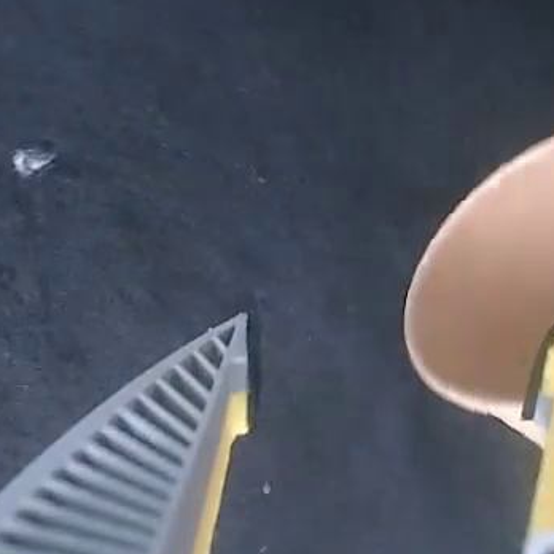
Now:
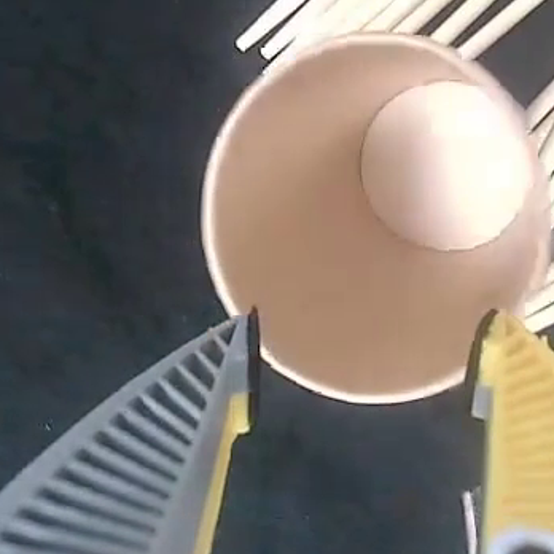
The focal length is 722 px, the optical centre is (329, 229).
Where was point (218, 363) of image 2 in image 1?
on the gripper
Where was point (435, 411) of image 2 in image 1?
out of view
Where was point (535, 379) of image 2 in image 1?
on the gripper
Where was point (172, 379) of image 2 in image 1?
on the gripper
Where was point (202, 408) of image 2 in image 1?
on the gripper
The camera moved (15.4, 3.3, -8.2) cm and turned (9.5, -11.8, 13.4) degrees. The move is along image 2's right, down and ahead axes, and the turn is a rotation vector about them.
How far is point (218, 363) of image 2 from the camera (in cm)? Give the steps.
In image 1: it moves with the camera, so can't triangulate
Depth by eye ≈ 11.7 cm
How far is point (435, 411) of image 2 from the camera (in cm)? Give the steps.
In image 1: out of view, so can't triangulate
Depth by eye ≈ 25.9 cm
